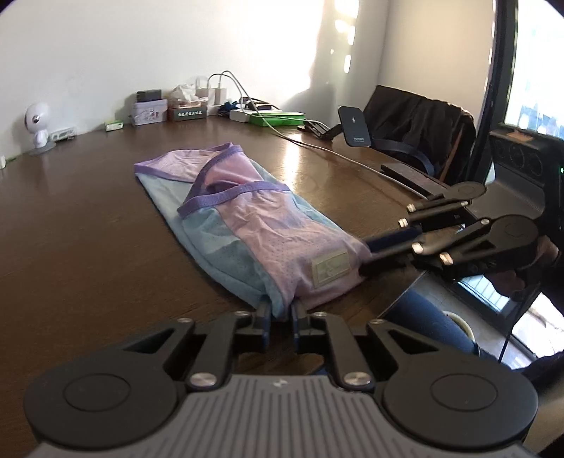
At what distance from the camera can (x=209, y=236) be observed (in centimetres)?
20.0

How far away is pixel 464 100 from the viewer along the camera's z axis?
0.913m

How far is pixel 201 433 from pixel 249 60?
957 mm

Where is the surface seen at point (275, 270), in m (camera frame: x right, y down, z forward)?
(-0.003, 0.020, 0.155)

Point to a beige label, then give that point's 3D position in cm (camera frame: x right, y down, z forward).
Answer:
(331, 270), at (3.6, 2.3, 18.2)

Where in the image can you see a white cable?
(335, 153)

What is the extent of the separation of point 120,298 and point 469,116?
1073mm

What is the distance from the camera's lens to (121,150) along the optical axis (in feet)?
1.356

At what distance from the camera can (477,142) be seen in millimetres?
912

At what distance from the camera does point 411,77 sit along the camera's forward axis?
3.435ft

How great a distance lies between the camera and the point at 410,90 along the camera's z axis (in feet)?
3.567

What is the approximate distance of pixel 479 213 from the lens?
0.181m

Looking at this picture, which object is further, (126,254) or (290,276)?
(126,254)

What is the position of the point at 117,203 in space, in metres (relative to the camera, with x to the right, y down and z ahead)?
(-0.187, -0.039, 0.259)

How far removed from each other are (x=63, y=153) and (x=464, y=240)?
2.254 feet

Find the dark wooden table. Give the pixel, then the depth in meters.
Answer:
(88, 229), 0.214 meters

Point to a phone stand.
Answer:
(354, 127)

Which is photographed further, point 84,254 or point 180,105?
point 180,105

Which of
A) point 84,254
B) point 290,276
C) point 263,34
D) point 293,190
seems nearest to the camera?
point 290,276

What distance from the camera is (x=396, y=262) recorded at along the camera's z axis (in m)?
0.199

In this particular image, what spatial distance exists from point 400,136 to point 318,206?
76.6 cm
